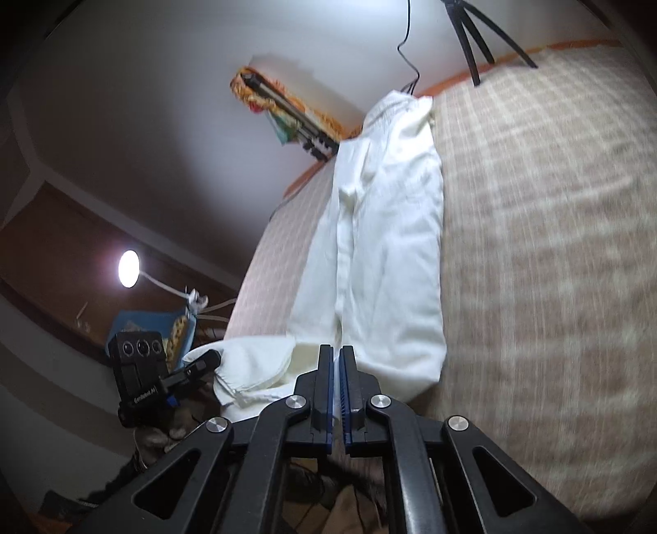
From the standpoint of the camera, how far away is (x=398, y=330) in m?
0.173

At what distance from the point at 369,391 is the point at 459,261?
14.4 cm

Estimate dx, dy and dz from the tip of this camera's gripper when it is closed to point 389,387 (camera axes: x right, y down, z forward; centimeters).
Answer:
(4.0, 3.6, 3.0)

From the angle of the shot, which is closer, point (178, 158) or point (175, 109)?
point (175, 109)

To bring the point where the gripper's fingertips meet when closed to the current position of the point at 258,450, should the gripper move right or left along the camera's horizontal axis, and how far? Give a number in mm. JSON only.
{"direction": "left", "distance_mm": 20}

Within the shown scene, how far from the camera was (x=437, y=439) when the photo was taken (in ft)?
0.198

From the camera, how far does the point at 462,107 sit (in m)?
0.281

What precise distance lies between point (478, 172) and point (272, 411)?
0.270m

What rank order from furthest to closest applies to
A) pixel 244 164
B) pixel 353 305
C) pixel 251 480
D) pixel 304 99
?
pixel 244 164, pixel 304 99, pixel 353 305, pixel 251 480

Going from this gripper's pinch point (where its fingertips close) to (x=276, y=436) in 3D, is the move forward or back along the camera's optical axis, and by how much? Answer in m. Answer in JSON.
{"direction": "back", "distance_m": 0.069}

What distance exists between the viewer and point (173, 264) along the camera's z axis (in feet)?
4.955

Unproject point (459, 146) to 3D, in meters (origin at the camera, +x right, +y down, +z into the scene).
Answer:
(0.161, -0.167, 0.249)

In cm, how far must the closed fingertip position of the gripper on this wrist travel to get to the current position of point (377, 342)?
6.5

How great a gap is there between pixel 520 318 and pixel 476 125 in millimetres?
264

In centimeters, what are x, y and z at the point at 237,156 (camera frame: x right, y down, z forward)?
(-29.8, -40.9, 71.6)

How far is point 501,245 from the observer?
15.9 cm

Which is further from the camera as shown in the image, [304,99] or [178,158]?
[178,158]

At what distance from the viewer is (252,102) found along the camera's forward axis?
455mm

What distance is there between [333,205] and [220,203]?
781mm

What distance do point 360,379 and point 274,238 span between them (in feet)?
1.834

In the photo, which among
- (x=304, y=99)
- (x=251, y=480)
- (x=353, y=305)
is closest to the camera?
(x=251, y=480)

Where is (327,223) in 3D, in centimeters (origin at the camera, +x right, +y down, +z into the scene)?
(-0.2, -8.8, 37.8)

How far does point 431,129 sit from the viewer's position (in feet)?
1.014

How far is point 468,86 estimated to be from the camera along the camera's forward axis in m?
0.293

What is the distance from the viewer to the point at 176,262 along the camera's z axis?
5.013ft

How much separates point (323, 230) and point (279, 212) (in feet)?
1.209

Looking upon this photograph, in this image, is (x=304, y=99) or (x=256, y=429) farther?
(x=304, y=99)
